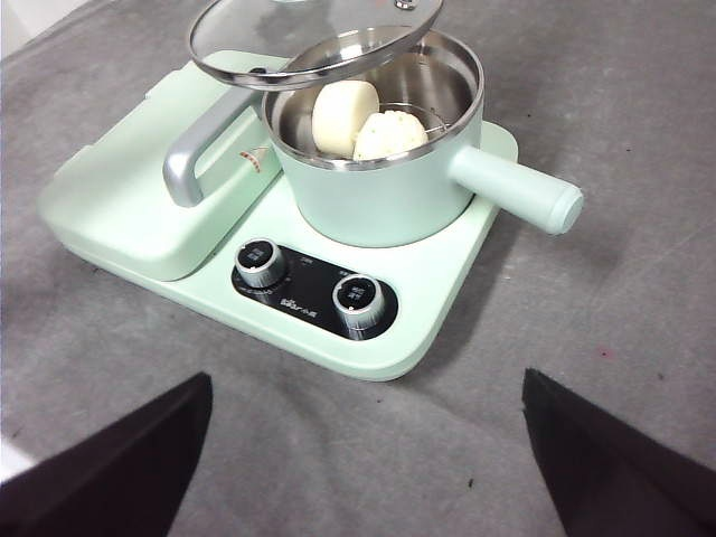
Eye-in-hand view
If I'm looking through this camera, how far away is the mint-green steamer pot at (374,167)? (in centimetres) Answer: 31.5 centimetres
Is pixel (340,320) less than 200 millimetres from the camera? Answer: No
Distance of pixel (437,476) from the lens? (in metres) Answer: 0.327 metres
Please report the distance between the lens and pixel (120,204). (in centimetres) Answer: 39.9 centimetres
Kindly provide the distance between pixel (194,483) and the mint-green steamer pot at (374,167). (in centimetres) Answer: 24.7 centimetres
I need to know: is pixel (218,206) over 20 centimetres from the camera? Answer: Yes
